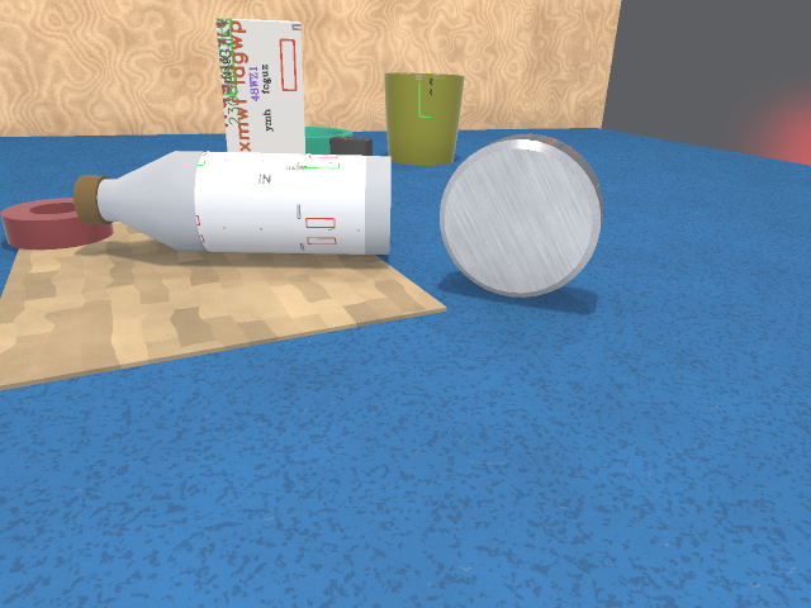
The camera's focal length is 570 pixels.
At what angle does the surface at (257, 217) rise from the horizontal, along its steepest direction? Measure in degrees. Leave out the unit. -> 88
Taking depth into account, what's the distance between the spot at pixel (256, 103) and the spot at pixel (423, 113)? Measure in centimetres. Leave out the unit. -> 26.5
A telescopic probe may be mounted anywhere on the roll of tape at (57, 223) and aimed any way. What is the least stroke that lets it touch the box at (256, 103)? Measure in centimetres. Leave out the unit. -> 10.4
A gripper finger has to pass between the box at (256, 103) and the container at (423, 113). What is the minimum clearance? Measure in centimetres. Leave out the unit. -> 19.8
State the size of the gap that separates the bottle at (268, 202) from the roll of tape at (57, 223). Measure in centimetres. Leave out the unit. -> 0.4
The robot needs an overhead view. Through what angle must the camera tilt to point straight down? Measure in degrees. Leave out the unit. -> 67
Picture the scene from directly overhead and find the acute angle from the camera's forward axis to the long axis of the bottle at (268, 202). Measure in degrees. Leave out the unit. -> 87
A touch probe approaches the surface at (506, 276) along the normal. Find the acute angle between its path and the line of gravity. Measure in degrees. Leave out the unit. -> 90
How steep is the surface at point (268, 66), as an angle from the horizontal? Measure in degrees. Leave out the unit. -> 90
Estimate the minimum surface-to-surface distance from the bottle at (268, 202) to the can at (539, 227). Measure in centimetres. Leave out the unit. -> 3.3
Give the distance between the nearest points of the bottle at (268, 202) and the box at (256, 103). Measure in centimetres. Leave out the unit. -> 9.4
